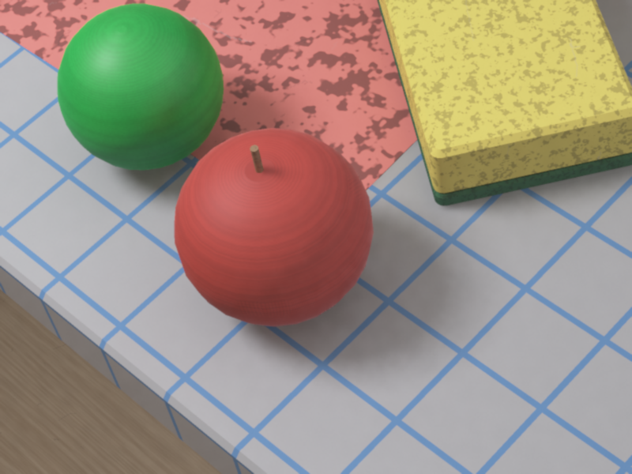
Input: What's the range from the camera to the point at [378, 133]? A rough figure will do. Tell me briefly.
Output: 535 millimeters from the camera.
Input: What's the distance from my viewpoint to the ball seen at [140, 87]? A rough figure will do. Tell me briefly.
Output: Approximately 495 millimeters.
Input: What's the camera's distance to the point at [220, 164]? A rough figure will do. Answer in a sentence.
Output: The depth is 462 millimeters.
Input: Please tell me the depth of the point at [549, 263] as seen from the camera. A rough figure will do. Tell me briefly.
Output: Roughly 493 millimeters from the viewpoint.
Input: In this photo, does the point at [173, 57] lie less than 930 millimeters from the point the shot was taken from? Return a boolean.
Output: True
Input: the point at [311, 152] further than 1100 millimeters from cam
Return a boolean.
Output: False
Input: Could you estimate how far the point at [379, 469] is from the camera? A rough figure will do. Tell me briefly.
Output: Approximately 457 millimeters.
